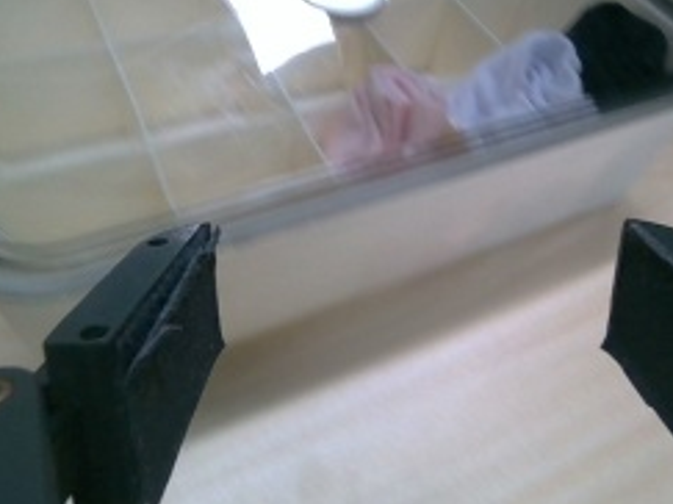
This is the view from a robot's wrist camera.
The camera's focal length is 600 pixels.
Give the depth of the box located at <186, 67> relative to the camera. Roughly is fine. Reply in plain English.
=> About 27 centimeters from the camera.
What depth does the camera see pixel <267, 458> at? Roughly is fine. Reply in plain English.
=> It's about 20 centimeters away.
Not the pixel distance, the real one: how far is the box located at <186, 67> from pixel <59, 430>? Roughly is fine. Reply in plain English.
=> I get 23 centimeters.
Quick check: how far is pixel <184, 56> from pixel <195, 117>? Roughly is fine. Reply in plain English.
=> Estimated: 3 centimeters.
For this image, determine the depth of pixel <59, 430>. Roughly is fine. Reply in plain English.
=> Pixel <59, 430> sits about 7 centimeters away.
Find the depth of pixel <195, 117>. Roughly is fine. Reply in plain English.
=> Depth: 29 centimeters.
What depth does the camera see pixel <513, 272> at? Roughly is fine. Reply in plain English.
=> 26 centimeters from the camera.
